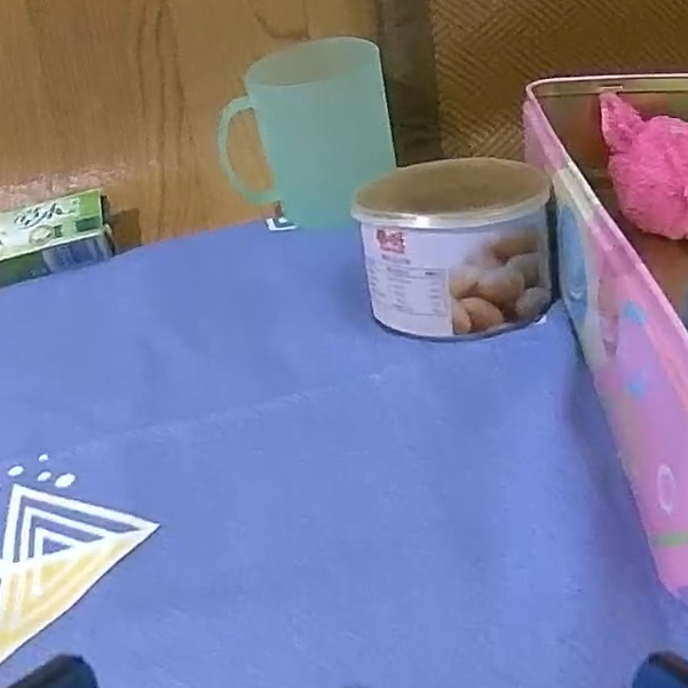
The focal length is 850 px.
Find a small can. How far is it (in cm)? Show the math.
Position in the image: (453, 262)
Opposite edges: (364, 263), (550, 232)
Apparent size = sqrt((550 - 364)^2 + (263 - 232)^2) = 189 px
Physical size ≈ 7.8 cm
Depth = focal length * physical size / apparent size = 850 * 7.8 / 189 = 35.1 cm
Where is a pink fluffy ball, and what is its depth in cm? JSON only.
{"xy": [671, 171], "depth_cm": 37.4}
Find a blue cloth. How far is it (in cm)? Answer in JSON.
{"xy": [310, 503], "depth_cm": 27.8}
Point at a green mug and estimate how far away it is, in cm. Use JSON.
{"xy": [316, 131], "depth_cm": 45.6}
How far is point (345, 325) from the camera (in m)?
0.373
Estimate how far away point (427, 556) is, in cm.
25.2
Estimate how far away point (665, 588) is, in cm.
23.0
